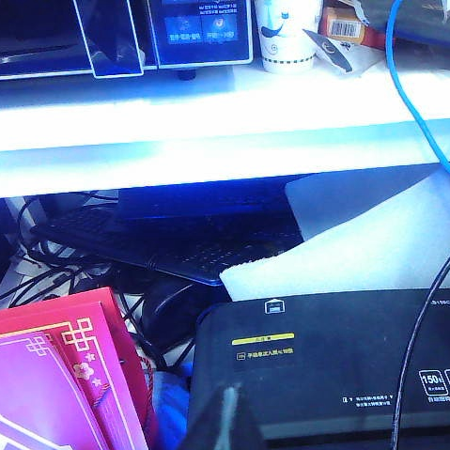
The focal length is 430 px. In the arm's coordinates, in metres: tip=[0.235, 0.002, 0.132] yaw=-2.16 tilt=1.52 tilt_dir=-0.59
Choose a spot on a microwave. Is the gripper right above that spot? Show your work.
Microwave: at (104, 33)
Going straight down, the gripper lands: below the picture
Gap right in the picture: about -0.114 m
Gap up in the picture: about 0.269 m
Picture right, in the arm's axes = (cos(yaw), sin(yaw)) = (cos(-2.16), sin(-2.16)) = (-0.556, -0.831)
Picture up, in the arm's axes = (-sin(yaw), cos(yaw)) = (0.831, -0.556)
Move = gap right * picture right + gap up * picture up = -0.114 * (-0.556, -0.831) + 0.269 * (0.831, -0.556) = (0.287, -0.055) m
Goal = tip + move = (0.235, 0.002) + (0.287, -0.055) = (0.522, -0.053) m
Length of the move = sqrt(0.287^2 + (-0.055)^2) = 0.292 m
Lined up (within 0.02 m)? 0.292 >= 0.02, so no
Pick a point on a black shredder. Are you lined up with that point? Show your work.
Black shredder: at (358, 366)
Going straight down, the gripper lands: below the picture
Gap right in the picture: about 0.077 m
Gap up in the picture: about 0.208 m
Picture right, in the arm's axes = (cos(yaw), sin(yaw)) = (cos(-2.16), sin(-2.16)) = (-0.556, -0.831)
Picture up, in the arm's axes = (-sin(yaw), cos(yaw)) = (0.831, -0.556)
Move = gap right * picture right + gap up * picture up = 0.077 * (-0.556, -0.831) + 0.208 * (0.831, -0.556) = (0.130, -0.180) m
Goal = tip + move = (0.235, 0.002) + (0.130, -0.180) = (0.365, -0.178) m
Length of the move = sqrt(0.130^2 + (-0.180)^2) = 0.222 m
Lined up (within 0.02 m)? 0.222 >= 0.02, so no
